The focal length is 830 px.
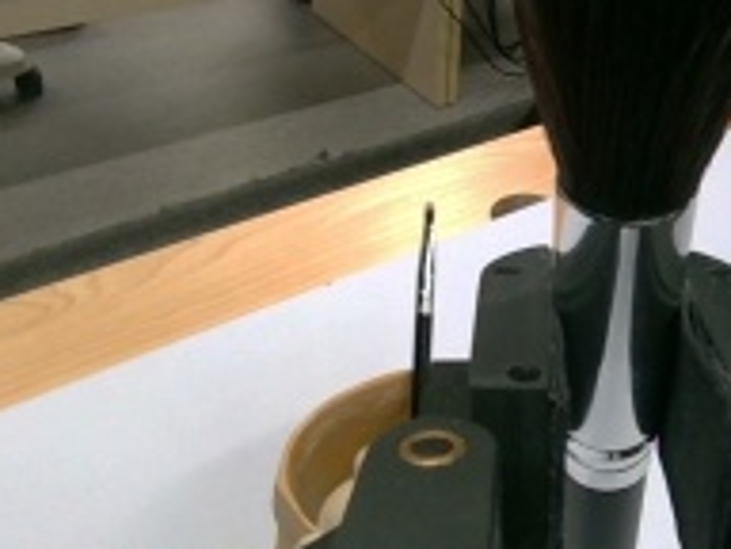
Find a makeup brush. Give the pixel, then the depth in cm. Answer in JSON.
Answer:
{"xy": [630, 158], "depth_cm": 7.3}

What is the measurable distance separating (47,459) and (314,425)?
14.2 centimetres

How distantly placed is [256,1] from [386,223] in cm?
190.6

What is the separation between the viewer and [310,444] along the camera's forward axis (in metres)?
0.265

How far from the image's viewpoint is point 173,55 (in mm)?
2014

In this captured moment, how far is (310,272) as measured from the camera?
0.469 meters

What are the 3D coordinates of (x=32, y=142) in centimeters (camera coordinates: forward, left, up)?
(171.4, 61.9, 25.1)

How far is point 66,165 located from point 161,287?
1.283 metres

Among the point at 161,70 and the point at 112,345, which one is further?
the point at 161,70

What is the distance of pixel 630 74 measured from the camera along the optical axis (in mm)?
67

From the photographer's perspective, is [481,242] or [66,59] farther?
[66,59]

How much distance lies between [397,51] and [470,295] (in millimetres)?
1573

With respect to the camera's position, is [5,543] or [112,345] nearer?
[5,543]

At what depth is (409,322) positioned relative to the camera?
40.8cm

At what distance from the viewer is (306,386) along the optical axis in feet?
1.242

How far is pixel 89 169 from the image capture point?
1.645 metres

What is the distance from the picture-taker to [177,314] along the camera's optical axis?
0.447 meters

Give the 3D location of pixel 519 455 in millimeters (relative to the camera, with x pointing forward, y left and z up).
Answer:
(77, -15, -17)
